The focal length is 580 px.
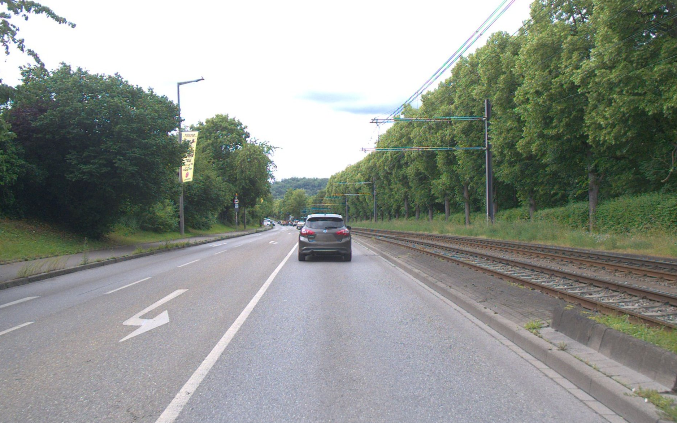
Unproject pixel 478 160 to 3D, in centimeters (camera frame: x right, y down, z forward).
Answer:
(1065, -373, 4418)

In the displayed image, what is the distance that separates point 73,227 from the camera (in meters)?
28.7

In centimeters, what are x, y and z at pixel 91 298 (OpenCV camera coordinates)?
(-466, 157, 1106)

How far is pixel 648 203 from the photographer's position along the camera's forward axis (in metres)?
24.4

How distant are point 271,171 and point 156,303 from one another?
69.2m

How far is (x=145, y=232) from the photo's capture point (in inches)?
1528

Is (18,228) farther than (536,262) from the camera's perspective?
Yes

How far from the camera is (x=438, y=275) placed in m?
12.9

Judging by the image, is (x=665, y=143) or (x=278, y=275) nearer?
(x=278, y=275)

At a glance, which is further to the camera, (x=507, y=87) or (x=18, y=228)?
(x=507, y=87)

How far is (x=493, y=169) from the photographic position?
42198 mm

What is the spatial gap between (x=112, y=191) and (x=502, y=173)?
24.2m

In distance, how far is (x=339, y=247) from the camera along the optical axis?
18373mm

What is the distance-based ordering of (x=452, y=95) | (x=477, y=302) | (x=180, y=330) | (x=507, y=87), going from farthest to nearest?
1. (x=452, y=95)
2. (x=507, y=87)
3. (x=477, y=302)
4. (x=180, y=330)

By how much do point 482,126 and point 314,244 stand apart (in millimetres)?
29422

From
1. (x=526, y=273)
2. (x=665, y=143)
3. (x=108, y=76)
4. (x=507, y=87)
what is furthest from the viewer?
(x=507, y=87)

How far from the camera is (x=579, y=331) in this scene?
635 cm

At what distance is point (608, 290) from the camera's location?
1142cm

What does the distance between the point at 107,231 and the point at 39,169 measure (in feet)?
14.1

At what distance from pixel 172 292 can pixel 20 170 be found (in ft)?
55.9

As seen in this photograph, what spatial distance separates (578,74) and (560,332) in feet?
65.0

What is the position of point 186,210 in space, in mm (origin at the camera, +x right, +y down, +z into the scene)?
(-12296, -105, 47090)

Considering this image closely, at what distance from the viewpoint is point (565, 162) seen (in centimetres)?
3123
